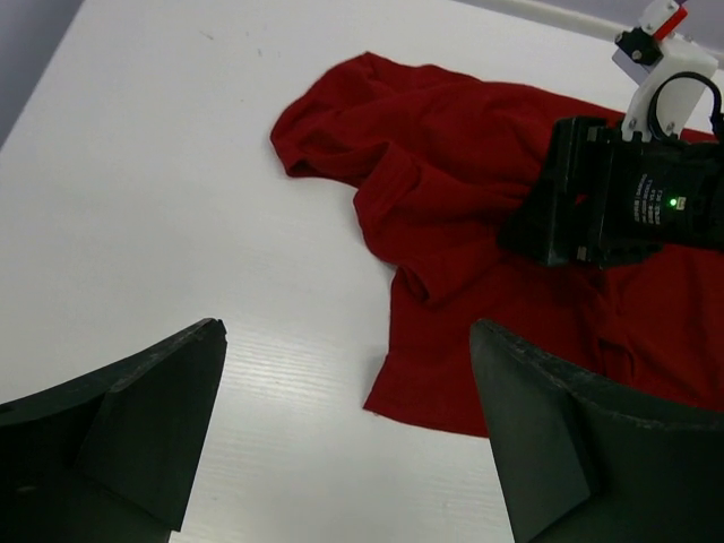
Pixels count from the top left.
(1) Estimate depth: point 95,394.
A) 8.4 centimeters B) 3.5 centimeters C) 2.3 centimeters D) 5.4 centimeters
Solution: A
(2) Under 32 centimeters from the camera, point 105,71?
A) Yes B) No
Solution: B
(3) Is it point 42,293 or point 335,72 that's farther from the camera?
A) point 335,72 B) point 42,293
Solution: A
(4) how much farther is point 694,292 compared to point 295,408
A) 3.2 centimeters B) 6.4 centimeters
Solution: B
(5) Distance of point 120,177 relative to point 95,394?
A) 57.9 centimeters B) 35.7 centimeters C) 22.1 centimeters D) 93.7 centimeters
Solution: B
